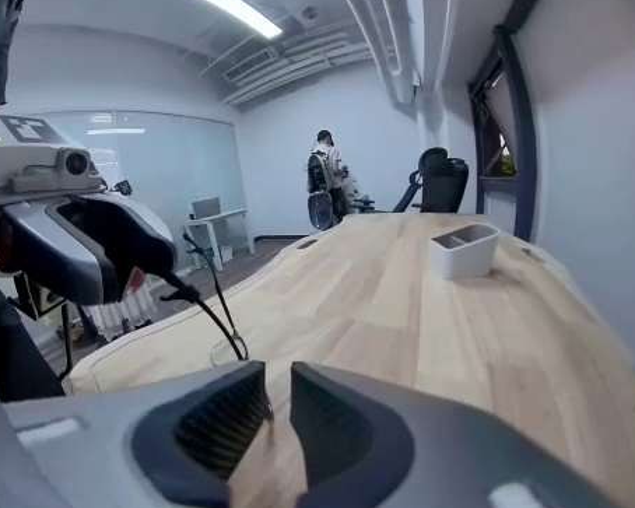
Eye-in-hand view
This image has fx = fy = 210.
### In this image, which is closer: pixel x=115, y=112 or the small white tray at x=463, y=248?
the small white tray at x=463, y=248

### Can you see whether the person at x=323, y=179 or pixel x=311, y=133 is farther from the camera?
pixel x=311, y=133

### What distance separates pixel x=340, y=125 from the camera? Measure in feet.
10.3 feet

